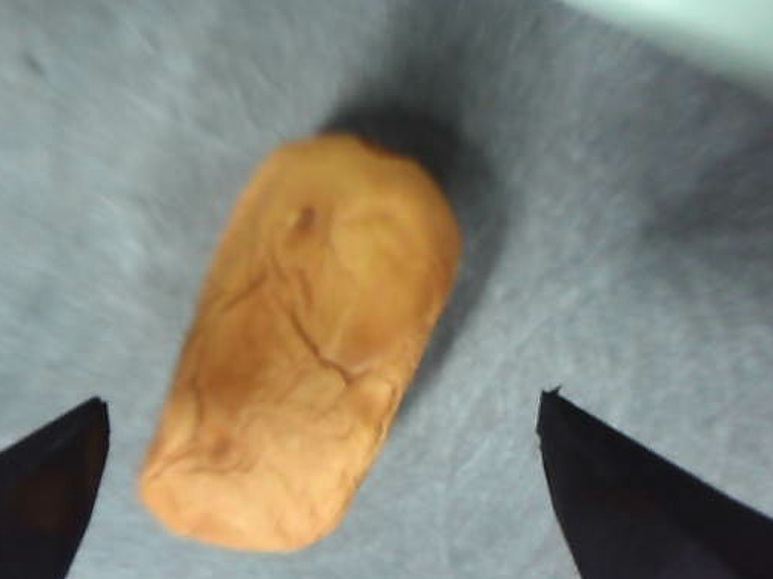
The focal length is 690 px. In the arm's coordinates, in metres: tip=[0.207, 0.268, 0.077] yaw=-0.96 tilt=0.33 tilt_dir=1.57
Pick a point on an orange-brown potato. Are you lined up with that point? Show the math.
Orange-brown potato: at (329, 284)
Spot straight below the gripper: (333, 411)
Gap right in the picture ≈ -0.002 m
Gap up in the picture ≈ 0.023 m
Picture right, in the arm's axes = (cos(yaw), sin(yaw)) = (cos(-0.96), sin(-0.96)) = (0.574, -0.819)
Picture up, in the arm's axes = (-sin(yaw), cos(yaw)) = (0.819, 0.574)
Move = gap right · picture right + gap up · picture up = -0.002 · (0.574, -0.819) + 0.023 · (0.819, 0.574) = (0.018, 0.015) m
New position = tip + move = (0.207, 0.268) + (0.018, 0.015) = (0.225, 0.283) m
Distance to move = √(0.018² + 0.015²) = 0.023 m
Lined up (within 0.02 m)? 0.023 ≥ 0.02, so no
